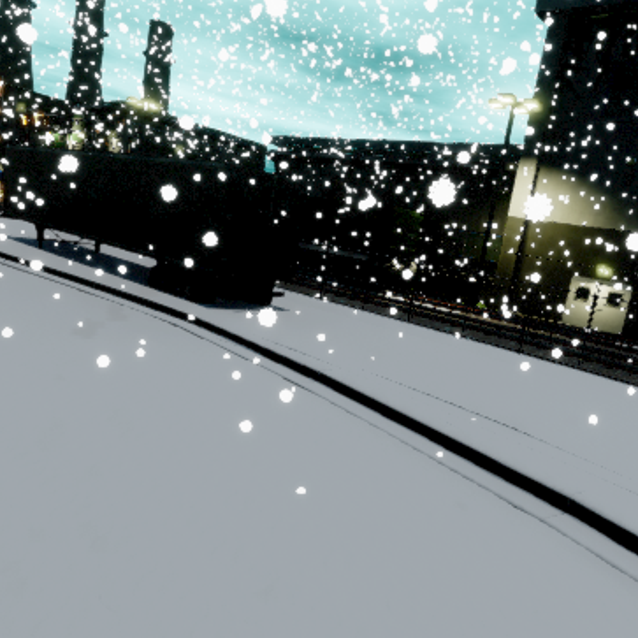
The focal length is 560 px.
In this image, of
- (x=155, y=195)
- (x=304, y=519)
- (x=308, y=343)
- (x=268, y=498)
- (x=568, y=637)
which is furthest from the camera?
(x=155, y=195)

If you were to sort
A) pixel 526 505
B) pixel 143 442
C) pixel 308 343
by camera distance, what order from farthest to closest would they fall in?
pixel 308 343
pixel 143 442
pixel 526 505

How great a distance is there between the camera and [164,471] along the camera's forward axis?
580 cm

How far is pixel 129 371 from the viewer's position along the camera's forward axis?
9.21 metres

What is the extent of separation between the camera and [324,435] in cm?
752

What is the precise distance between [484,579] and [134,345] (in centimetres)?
823

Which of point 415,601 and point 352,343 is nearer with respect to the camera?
point 415,601

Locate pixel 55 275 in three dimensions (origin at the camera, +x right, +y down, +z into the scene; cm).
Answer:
(-780, -123, 1781)

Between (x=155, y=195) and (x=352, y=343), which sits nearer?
(x=352, y=343)

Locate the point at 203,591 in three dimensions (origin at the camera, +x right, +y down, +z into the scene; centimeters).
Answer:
(-81, 195, 396)

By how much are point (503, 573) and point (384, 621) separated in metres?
1.40

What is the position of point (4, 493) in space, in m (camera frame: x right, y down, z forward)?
(-2.69, 1.52, 5.03)

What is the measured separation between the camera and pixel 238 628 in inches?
143

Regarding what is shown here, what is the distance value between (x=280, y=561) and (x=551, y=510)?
3250mm

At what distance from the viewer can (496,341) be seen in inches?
685

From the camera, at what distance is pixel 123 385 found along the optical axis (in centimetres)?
845

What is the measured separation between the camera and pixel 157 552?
4.37m

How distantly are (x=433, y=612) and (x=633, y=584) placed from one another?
213cm

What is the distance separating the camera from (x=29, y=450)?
19.3ft

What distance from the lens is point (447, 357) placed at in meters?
13.1

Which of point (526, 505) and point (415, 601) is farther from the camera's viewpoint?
point (526, 505)

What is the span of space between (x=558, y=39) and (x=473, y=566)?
30495mm

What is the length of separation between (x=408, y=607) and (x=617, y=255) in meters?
27.1
